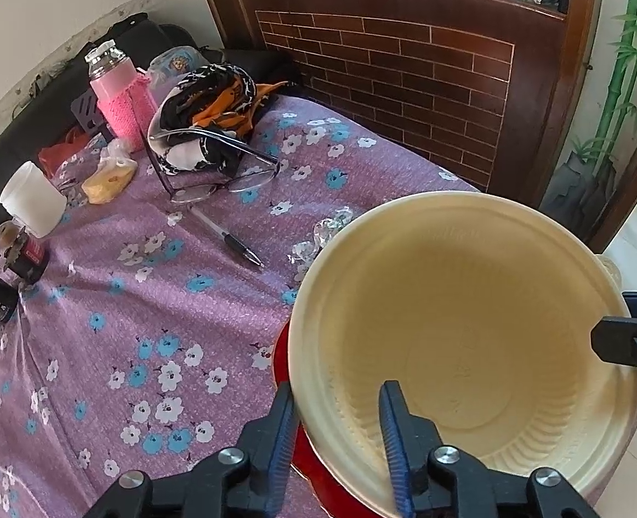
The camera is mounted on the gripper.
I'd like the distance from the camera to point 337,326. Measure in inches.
approximately 5 in
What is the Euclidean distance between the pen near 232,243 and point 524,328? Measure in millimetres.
approximately 243 mm
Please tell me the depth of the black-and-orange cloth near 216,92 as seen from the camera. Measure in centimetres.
approximately 36 cm
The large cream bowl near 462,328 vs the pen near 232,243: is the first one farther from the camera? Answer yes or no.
no
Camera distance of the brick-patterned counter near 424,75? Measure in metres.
approximately 0.78 m
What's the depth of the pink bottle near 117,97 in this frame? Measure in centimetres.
approximately 38 cm
